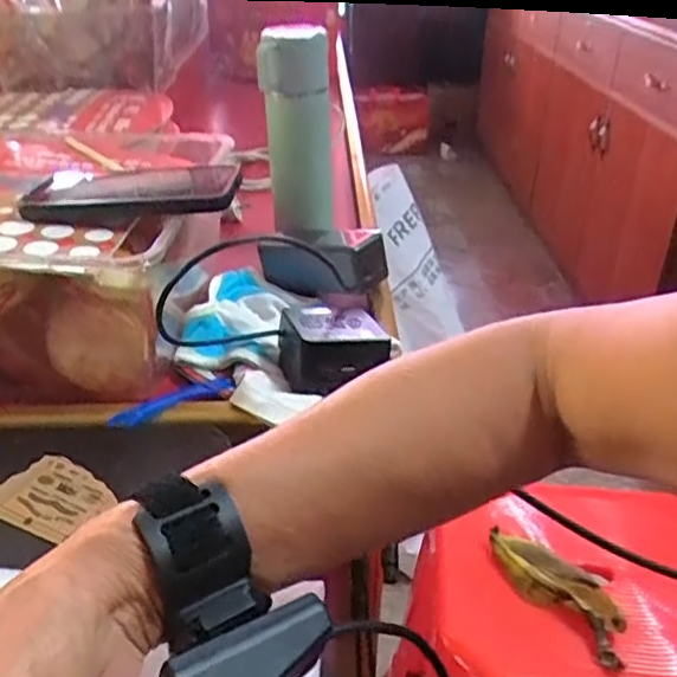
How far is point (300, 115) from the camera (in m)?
0.70
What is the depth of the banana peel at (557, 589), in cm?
68.5
